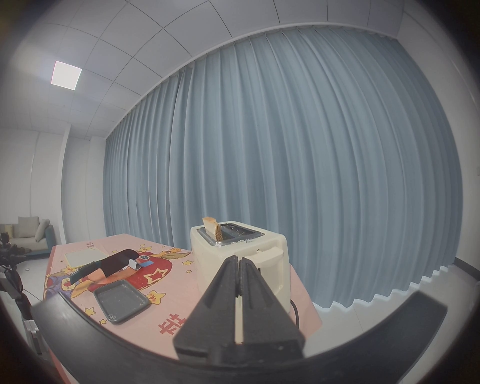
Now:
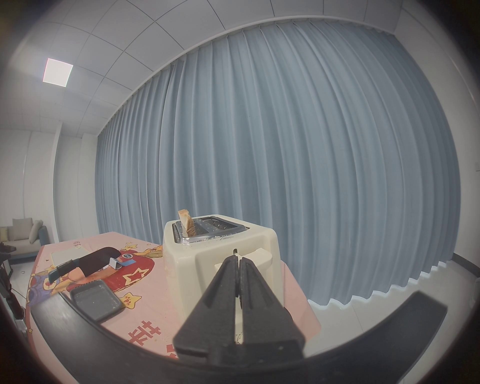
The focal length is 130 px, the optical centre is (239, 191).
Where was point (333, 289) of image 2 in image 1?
[335, 292]
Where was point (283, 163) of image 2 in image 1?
[290, 171]
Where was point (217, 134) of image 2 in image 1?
[227, 141]
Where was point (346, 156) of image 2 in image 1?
[350, 164]
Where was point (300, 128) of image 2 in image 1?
[306, 137]
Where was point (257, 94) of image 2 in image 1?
[265, 103]
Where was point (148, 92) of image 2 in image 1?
[157, 98]
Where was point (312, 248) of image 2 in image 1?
[316, 252]
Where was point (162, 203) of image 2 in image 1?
[172, 206]
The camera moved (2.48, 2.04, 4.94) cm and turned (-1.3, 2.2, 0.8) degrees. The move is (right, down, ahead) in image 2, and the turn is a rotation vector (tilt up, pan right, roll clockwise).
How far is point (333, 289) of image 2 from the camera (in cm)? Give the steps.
Same point in image 1: (335, 292)
Lens distortion: too large to triangulate
Depth by eye ≈ 72.1 cm
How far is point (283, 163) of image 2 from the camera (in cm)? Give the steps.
Same point in image 1: (290, 171)
Lens distortion: small
Without the rotation = (290, 171) rotated by (1.3, -2.2, -0.8) degrees = (284, 168)
Parallax in y = 168 - 163 = 5 px, too small to triangulate
Depth by eye ≈ 86.9 cm
